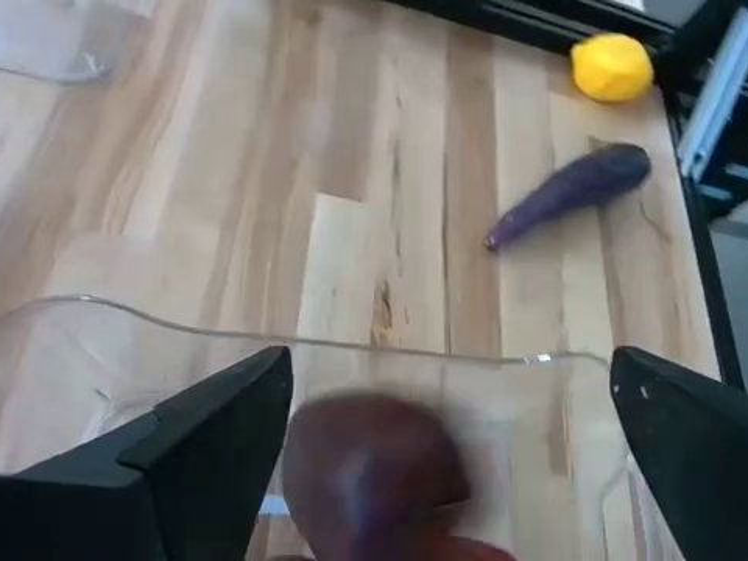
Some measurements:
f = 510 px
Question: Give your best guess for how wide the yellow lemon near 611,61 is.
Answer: Something like 2.7 in.

